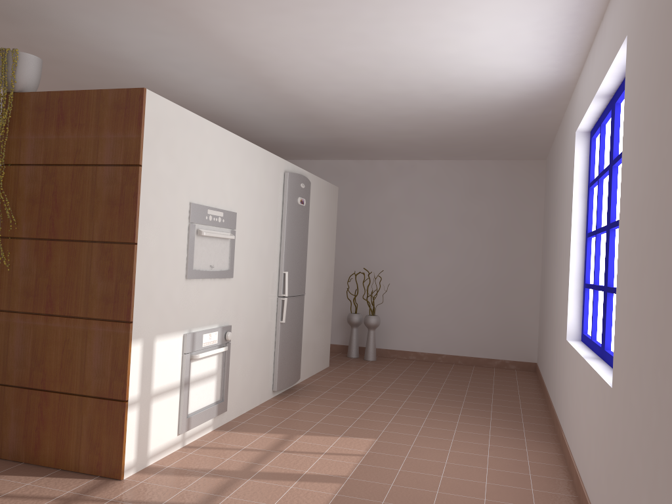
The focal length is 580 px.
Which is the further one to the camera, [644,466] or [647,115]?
[647,115]

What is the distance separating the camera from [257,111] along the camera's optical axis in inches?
209

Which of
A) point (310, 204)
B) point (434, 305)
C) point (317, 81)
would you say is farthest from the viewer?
point (434, 305)

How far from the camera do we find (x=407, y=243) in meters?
7.32

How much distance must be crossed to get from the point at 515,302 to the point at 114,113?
208 inches

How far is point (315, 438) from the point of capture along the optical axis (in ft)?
12.5

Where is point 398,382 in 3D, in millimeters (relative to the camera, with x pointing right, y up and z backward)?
(620, -1295, -5758)

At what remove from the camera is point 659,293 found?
5.61 feet

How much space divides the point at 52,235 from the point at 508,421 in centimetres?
346

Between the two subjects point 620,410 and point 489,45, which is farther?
point 489,45

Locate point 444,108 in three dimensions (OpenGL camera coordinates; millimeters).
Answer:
(914, 1206, -4896)

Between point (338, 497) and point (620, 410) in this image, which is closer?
point (620, 410)

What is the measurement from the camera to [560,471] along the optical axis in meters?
3.41

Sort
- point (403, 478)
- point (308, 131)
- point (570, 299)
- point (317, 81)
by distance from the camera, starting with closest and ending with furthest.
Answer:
point (403, 478) < point (570, 299) < point (317, 81) < point (308, 131)

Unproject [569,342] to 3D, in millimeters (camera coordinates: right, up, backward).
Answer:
(1545, -598, -3854)

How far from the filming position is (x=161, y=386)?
3246 mm

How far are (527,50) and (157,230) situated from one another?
2.42 m

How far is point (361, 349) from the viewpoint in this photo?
7.43m

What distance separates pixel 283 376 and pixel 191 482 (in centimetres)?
200

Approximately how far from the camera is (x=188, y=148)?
3.41m

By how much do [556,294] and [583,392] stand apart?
1.86m

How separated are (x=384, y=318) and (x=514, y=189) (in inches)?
88.3

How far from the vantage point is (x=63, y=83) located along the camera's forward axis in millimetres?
4739
